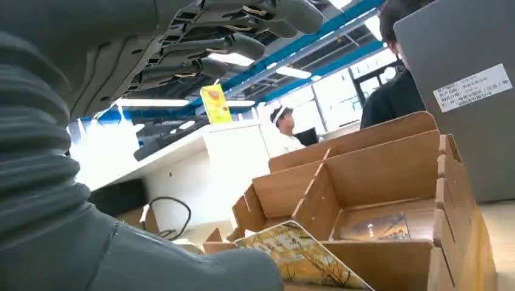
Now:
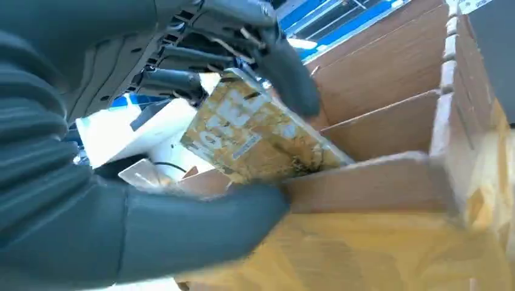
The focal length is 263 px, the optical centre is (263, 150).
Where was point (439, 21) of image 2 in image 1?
[431, 142]
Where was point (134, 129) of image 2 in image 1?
[138, 159]
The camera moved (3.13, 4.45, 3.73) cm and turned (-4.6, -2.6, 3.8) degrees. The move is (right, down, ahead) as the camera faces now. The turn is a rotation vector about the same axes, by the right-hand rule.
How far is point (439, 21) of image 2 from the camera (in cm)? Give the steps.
In image 1: (431, 142)
Lens distortion: small
Without the rotation = (431, 142) rotated by (4.6, 2.6, -3.8) degrees = (448, 108)
Parallax in y = 108 - 21 = 87 px
Pixels from centre = 108 - 150 = -42 px
Depth = (focal length * move down - pixels from centre * move ahead) / parallax = (263 * 4.45 - (-42) * 3.73) / 87 = (1170.35 - (-156.66)) / 87 = 1327.01 / 87 = 15.3 cm
